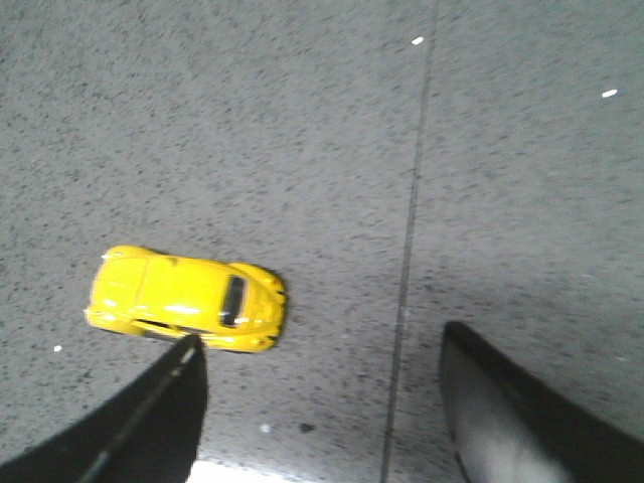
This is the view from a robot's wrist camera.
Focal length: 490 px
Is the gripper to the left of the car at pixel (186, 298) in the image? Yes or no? no
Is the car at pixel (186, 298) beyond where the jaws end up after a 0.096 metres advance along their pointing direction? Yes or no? yes
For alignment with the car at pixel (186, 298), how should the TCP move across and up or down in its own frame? left 0.070 metres, down 0.049 metres
